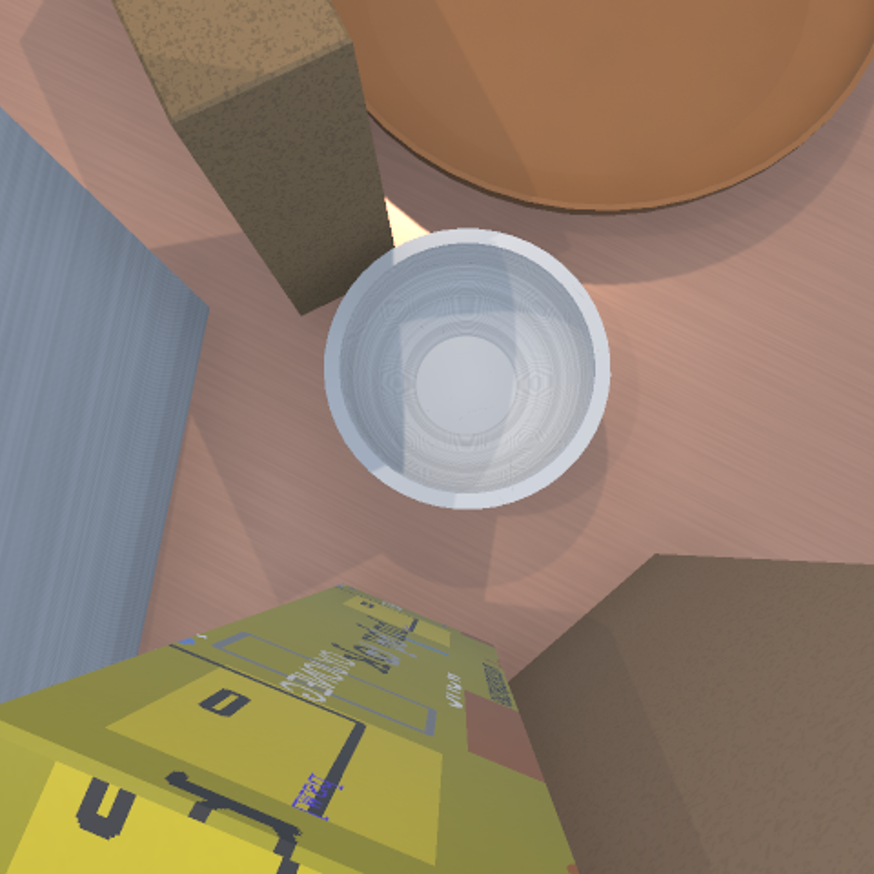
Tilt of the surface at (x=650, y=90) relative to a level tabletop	0 deg
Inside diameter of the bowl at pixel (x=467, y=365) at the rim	3.0 in
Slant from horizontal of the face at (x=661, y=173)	23 deg
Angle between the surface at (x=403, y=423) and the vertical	52 deg
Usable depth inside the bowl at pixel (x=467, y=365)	1.1 in
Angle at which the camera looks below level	82 deg
